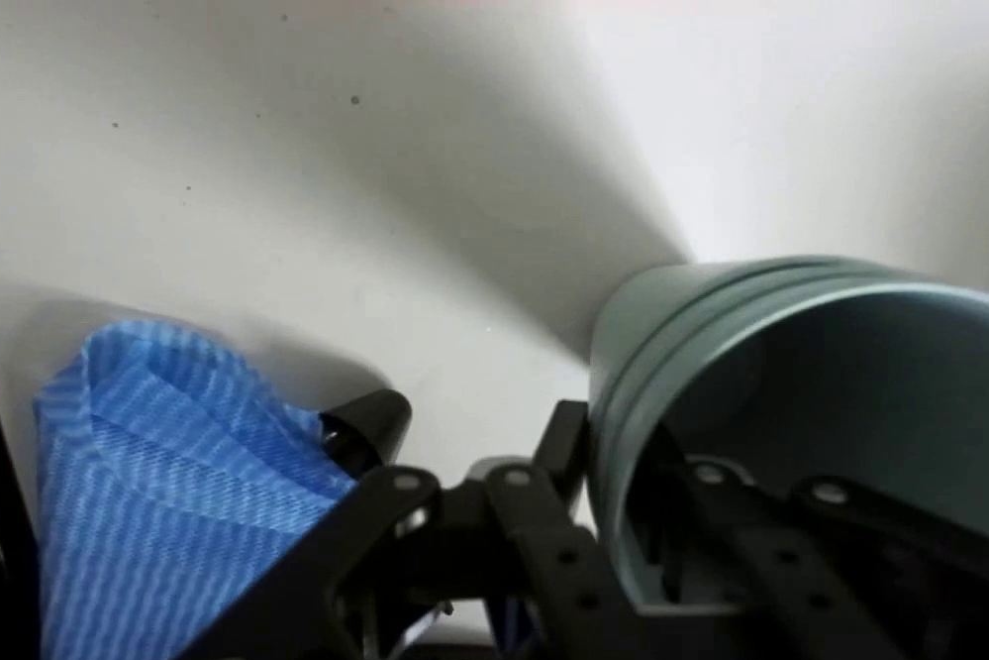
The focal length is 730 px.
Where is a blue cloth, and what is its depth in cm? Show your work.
Location: (189, 479)
Endpoints: (41, 611), (256, 371)
Size in the image = sqrt((256 - 41)**2 + (611 - 371)**2) = 322 px
Real size ~ 11.9 cm
Depth = focal length * real size / size in the image = 730 * 11.9 / 322 = 27.0 cm
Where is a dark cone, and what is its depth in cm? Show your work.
Location: (365, 424)
Endpoints: (326, 451), (410, 416)
Size in the image = sqrt((410 - 326)**2 + (451 - 416)**2) = 91 px
Real size ~ 3.3 cm
Depth = focal length * real size / size in the image = 730 * 3.3 / 91 = 26.5 cm
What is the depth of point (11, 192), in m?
0.24
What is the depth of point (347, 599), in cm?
9.7
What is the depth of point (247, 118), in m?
0.24
